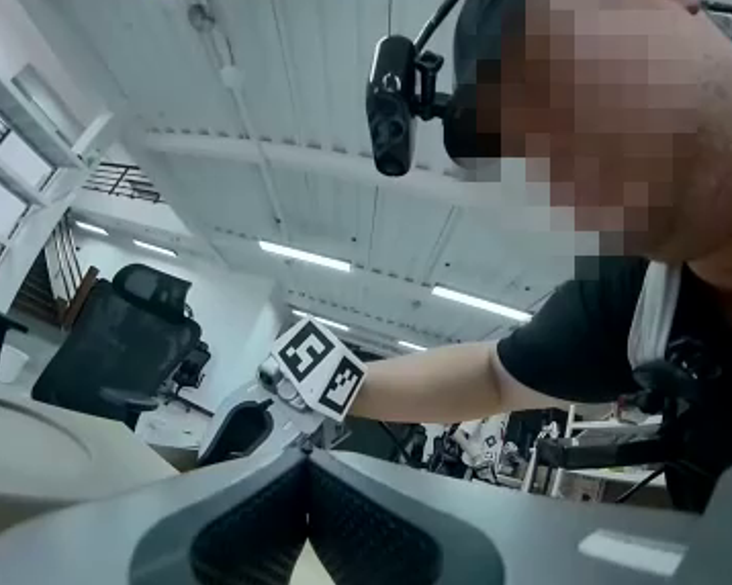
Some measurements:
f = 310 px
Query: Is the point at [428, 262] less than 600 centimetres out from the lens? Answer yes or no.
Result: yes
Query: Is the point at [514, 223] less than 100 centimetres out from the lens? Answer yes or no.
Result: no
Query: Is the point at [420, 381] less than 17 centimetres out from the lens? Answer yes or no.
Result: no
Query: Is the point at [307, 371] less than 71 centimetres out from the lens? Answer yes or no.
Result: yes
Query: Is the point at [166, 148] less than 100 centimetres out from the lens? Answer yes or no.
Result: no
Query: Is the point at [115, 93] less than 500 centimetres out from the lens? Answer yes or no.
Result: yes
